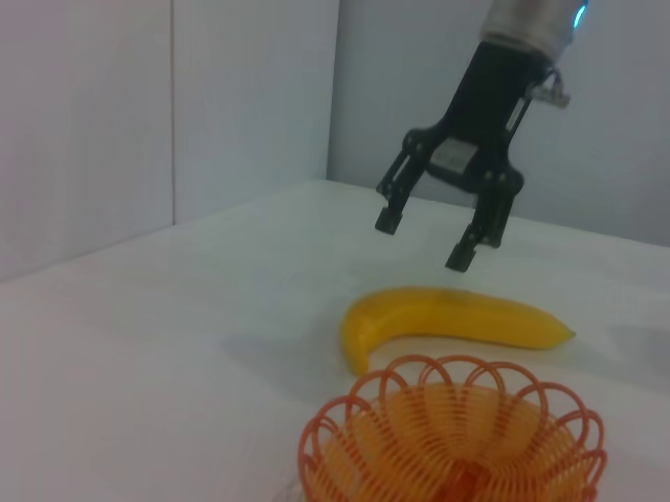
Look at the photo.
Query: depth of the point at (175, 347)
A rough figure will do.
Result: Roughly 18 in.
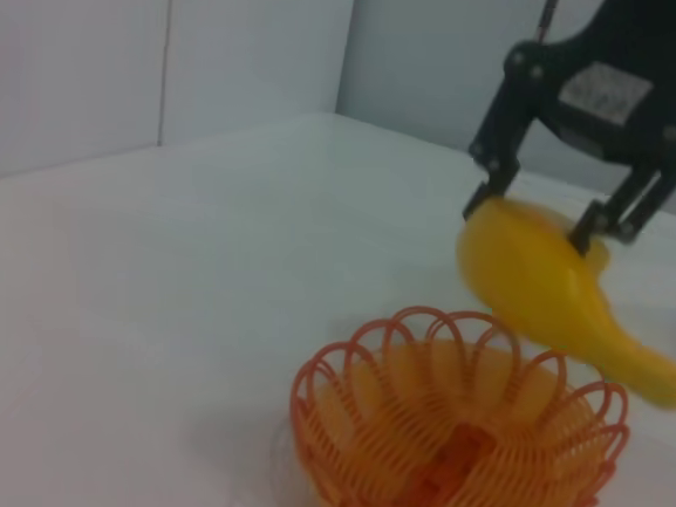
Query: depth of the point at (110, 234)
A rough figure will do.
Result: Roughly 20 in.
